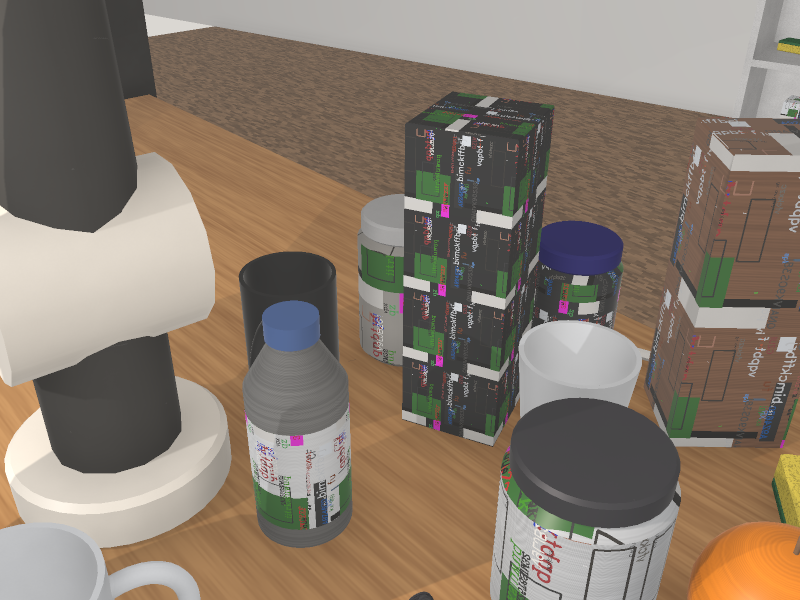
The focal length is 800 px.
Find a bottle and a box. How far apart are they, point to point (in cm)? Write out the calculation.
Bottle: at (298, 430), depth ≈ 42.5 cm
Box: at (732, 290), depth ≈ 48.6 cm
Gap across the image ≈ 26.6 cm
Depth gap = 48.6 − 42.5 = 6.1 cm
Total distance = √(gap across the image² + depth gap²) = √(26.6² + 6.1²) = 27.3 cm
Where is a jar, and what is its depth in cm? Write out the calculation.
Pixel: (584, 504)
Edges: (498, 494), (677, 511)
Size in pixels = √((677 − 498)² + (511 − 494)²) = 180 px
Physical size ≈ 8.3 cm
Distance = focal length × physical size ÷ size in pixels = 800 × 8.3 ÷ 180 = 36.9 cm
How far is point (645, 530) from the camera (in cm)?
35.9
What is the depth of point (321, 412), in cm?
42.5
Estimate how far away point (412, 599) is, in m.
0.42
